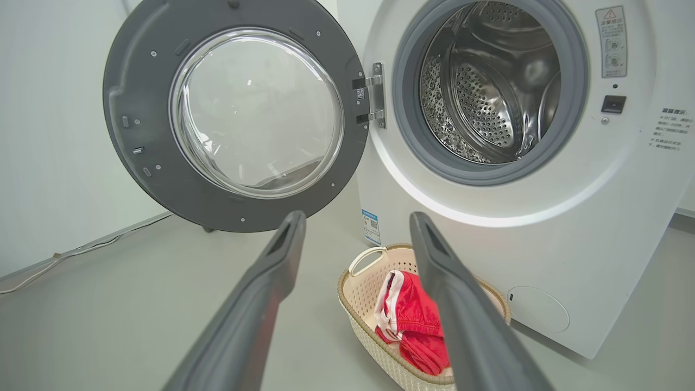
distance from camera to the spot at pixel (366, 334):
45.1 centimeters.
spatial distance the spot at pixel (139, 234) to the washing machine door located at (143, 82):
93.4 centimeters.
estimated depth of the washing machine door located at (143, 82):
36.9 centimeters.
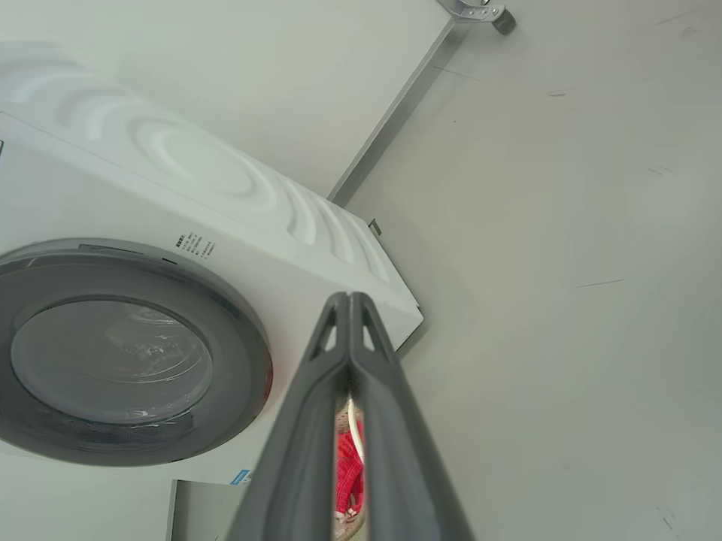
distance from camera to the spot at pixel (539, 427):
47.0 centimeters.
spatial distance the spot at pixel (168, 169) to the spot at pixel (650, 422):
62.3 centimeters.
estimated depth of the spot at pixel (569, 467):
42.5 centimeters.
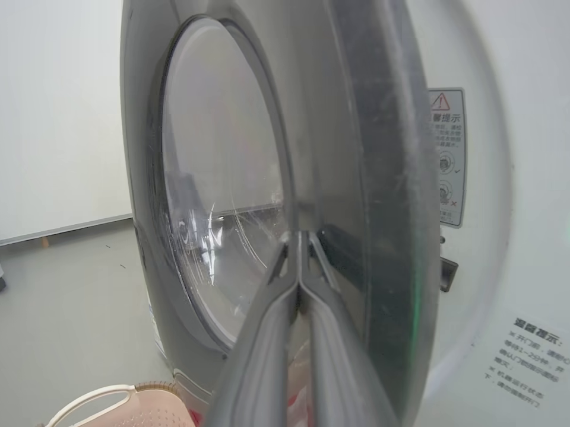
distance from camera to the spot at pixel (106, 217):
104.7 centimeters.
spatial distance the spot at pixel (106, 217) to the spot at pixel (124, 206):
7.3 centimeters.
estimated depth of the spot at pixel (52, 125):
85.1 centimeters.
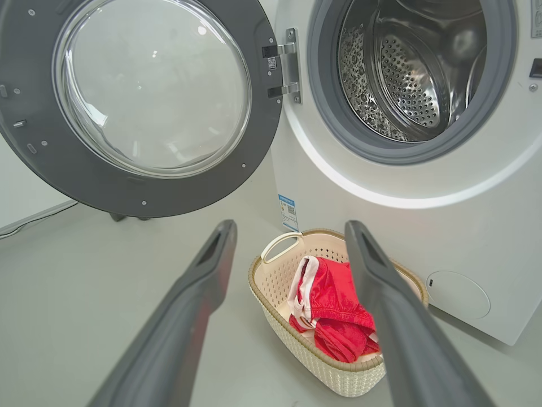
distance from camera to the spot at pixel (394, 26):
63.7 centimeters.
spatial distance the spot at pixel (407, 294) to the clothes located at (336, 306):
43.5 centimeters.
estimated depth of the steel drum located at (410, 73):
65.5 centimeters.
